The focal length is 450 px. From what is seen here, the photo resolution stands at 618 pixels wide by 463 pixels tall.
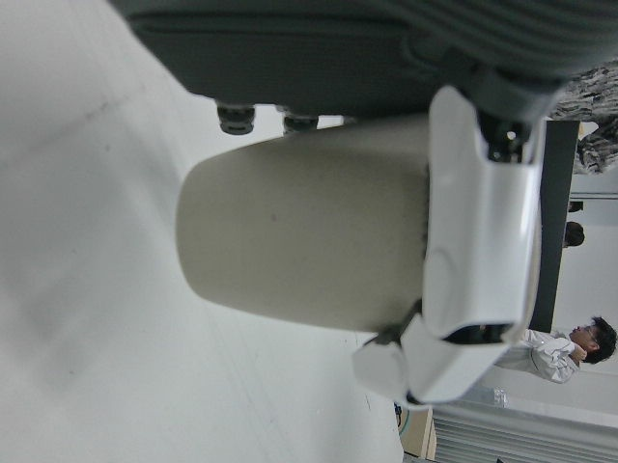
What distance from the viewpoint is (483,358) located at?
0.08 meters

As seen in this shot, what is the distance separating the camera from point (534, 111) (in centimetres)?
6.9

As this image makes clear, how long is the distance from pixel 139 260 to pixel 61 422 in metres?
0.11

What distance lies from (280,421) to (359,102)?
0.52 meters

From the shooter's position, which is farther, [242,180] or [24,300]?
[24,300]

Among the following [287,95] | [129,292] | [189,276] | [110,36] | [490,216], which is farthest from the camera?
[129,292]

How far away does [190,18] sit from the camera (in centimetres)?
7.6

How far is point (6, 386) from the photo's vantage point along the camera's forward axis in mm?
237

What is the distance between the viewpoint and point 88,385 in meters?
0.28

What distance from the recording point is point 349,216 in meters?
0.11

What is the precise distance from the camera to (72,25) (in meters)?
0.26

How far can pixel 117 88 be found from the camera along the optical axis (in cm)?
29.2

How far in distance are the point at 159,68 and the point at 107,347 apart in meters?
0.20

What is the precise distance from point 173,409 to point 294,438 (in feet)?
0.91

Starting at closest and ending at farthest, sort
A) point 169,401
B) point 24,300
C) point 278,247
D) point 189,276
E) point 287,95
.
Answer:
point 287,95 < point 278,247 < point 189,276 < point 24,300 < point 169,401

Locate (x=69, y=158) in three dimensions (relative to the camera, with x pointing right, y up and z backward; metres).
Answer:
(-0.143, 0.042, -0.264)

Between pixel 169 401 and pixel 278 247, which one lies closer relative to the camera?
pixel 278 247

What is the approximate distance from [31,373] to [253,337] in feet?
0.80

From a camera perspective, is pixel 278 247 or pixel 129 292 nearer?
pixel 278 247

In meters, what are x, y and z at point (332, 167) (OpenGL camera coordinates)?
(0.006, 0.016, -0.113)

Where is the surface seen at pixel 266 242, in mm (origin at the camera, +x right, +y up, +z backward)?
(-12, -4, -121)

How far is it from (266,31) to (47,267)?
0.776 feet

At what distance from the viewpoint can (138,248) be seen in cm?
31.8
